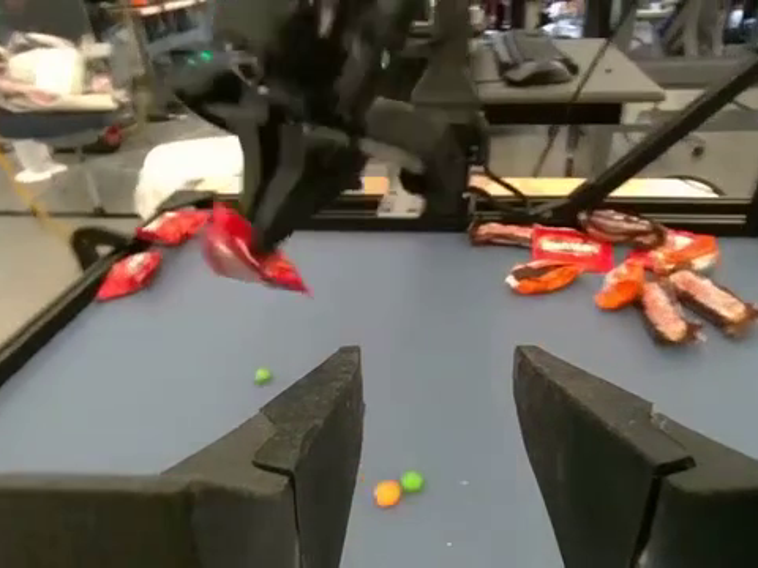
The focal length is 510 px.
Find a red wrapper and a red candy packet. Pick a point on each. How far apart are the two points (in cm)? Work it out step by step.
Red wrapper: pixel (128, 278), depth ≈ 53.6 cm
Red candy packet: pixel (564, 245), depth ≈ 55.2 cm
Gap in the image plane ≈ 46.5 cm
Depth gap = 55.2 - 53.6 = 1.6 cm
Total distance = sqrt(gap in the image plane^2 + depth gap^2) = sqrt(46.5^2 + 1.6^2) = 46.5 cm
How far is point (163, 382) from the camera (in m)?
0.422
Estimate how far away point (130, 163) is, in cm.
330.9
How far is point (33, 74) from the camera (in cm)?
250.0
